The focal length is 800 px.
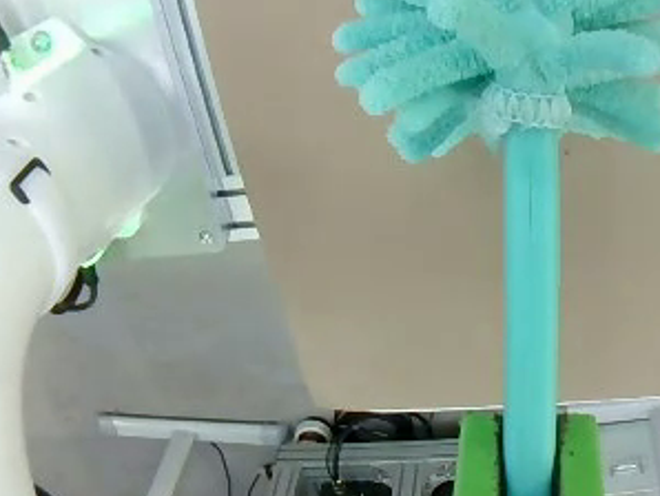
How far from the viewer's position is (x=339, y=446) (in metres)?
1.620

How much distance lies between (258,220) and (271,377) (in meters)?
1.378

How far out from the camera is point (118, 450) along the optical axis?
6.854ft

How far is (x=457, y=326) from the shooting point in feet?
1.573

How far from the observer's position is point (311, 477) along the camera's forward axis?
1.777 meters

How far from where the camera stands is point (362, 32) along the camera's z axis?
14.5 centimetres

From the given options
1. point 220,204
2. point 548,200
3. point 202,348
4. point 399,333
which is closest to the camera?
point 548,200

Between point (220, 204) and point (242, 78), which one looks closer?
point (242, 78)

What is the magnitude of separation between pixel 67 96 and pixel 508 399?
456mm

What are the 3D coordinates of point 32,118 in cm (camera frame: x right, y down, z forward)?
(-19.5, -8.1, 49.0)

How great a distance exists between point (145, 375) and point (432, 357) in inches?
59.13

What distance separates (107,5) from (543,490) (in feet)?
1.693

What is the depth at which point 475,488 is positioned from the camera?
0.120 metres

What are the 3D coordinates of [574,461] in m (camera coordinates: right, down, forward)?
(0.040, 0.036, 0.125)

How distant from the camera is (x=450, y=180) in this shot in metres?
0.425

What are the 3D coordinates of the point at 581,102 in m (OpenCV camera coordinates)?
(0.043, -0.025, 0.133)

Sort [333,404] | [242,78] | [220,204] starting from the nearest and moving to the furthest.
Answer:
[242,78] → [333,404] → [220,204]

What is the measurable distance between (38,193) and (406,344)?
0.796 ft

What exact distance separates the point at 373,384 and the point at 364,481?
109.9 cm

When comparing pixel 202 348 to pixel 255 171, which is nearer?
pixel 255 171

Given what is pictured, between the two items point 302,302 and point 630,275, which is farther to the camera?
point 302,302

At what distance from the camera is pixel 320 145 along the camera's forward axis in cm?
43.0

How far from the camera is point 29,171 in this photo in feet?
1.507
